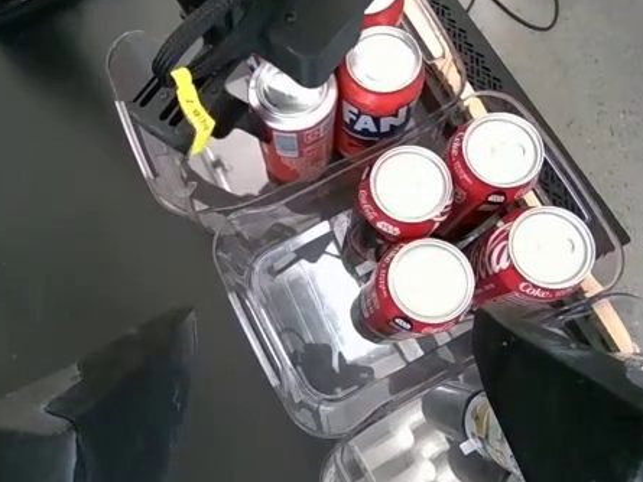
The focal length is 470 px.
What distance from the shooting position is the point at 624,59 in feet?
4.824

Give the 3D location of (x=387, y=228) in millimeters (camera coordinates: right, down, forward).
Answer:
(44, -8, 324)

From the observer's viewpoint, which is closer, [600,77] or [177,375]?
[177,375]

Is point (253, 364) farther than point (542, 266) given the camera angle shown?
Yes

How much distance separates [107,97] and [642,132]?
4.864 feet

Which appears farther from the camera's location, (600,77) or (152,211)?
(600,77)

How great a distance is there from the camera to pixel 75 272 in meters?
0.431

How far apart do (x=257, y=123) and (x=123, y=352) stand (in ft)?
0.933

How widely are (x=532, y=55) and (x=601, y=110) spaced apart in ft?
0.850

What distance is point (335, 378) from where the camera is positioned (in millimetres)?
410

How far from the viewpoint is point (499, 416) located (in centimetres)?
9.7

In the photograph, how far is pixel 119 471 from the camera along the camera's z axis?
6.7cm

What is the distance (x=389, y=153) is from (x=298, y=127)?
0.216ft

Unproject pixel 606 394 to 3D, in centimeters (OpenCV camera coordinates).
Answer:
(4.1, 2.2, 6.9)

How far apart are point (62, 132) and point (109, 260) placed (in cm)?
14.9

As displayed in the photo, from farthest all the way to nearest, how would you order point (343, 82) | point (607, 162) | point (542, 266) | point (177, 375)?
1. point (607, 162)
2. point (343, 82)
3. point (542, 266)
4. point (177, 375)

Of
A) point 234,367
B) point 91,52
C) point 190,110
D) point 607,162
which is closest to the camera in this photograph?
point 190,110

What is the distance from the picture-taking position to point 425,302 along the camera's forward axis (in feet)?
1.000

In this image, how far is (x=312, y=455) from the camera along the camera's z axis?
39.9cm

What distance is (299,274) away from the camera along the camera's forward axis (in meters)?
0.432

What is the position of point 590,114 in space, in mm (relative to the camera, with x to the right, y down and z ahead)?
(780, -368, 1423)

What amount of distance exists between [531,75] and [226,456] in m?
1.444

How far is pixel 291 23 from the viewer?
0.247m
